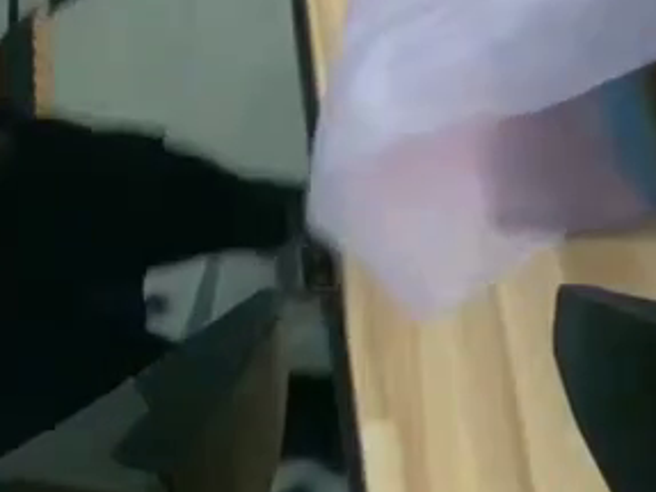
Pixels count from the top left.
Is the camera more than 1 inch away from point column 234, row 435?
Yes
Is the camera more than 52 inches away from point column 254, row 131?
Yes
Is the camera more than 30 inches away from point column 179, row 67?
Yes
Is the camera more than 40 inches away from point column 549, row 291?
No
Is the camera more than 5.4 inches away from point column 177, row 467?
No
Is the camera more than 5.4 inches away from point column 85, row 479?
No
